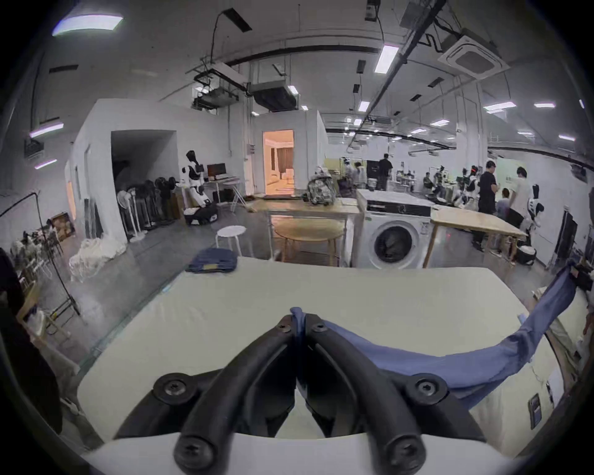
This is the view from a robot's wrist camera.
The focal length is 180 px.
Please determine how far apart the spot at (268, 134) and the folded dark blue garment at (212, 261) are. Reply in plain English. Roughly 667 cm.
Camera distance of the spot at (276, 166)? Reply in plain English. 661 cm, roughly.
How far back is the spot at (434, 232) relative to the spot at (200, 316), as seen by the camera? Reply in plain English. About 71 cm further away.
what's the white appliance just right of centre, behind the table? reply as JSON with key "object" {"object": "front-loading washing machine"}
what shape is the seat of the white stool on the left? The stool's seat is round.
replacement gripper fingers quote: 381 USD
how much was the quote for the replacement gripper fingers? The quote was 381 USD.
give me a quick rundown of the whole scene A black two-fingered gripper is over a pale table with blue fabric on it, in a large indoor workspace. Behind the table there's furniture and an appliance, with several people standing further back on the right. The ceiling has exposed ducts and strip lights.
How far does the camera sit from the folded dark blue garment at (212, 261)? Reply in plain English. That's 90 cm.
